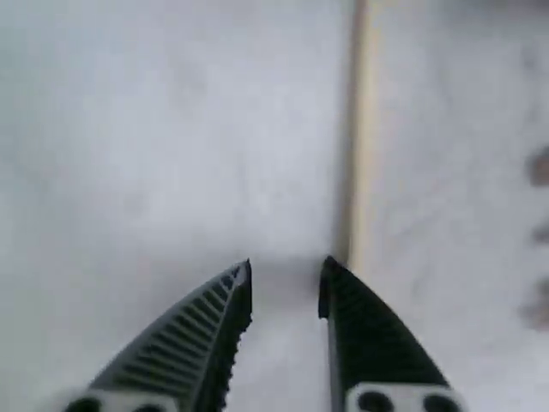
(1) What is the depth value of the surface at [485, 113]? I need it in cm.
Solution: The camera sees the surface at [485, 113] at a depth of 11.4 cm.
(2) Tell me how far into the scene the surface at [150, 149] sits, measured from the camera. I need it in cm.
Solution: The estimated depth of the surface at [150, 149] from the camera is 12.9 cm.
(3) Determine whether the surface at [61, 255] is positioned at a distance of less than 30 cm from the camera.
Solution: yes
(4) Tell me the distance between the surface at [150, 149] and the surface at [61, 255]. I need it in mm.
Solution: A string stretched from the surface at [150, 149] to the surface at [61, 255] would measure 54 mm.
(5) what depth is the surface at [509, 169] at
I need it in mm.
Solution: The surface at [509, 169] has a depth from the camera of 118 mm.
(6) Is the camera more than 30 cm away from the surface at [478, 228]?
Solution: no
